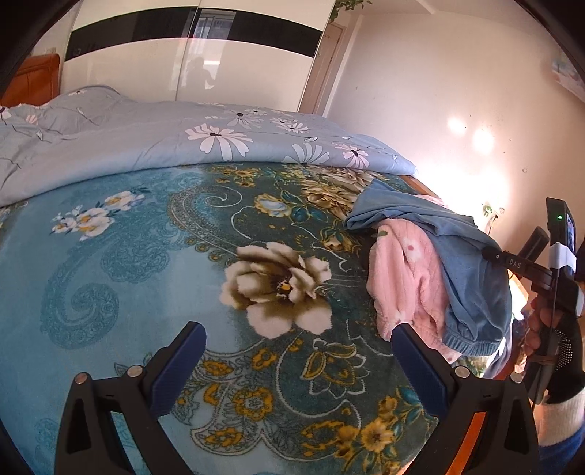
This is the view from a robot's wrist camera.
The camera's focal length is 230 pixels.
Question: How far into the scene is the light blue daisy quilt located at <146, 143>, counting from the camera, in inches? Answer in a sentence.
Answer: Relative to the camera, the light blue daisy quilt located at <146, 143> sits at a depth of 17.0 in.

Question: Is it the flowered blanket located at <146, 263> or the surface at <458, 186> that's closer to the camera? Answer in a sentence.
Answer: The nearer to the camera, of the flowered blanket located at <146, 263> and the surface at <458, 186>, is the flowered blanket located at <146, 263>.

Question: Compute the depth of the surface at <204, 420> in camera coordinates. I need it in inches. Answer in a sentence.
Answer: The range from the camera to the surface at <204, 420> is 6.1 in.

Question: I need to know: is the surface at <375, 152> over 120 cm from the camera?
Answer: Nope.

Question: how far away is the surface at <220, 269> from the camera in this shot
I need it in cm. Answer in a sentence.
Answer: From the lens, the surface at <220, 269> is about 29.2 cm away.

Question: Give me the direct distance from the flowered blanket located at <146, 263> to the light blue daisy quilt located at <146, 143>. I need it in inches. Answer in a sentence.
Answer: The distance separating the flowered blanket located at <146, 263> and the light blue daisy quilt located at <146, 143> is roughly 15.5 in.

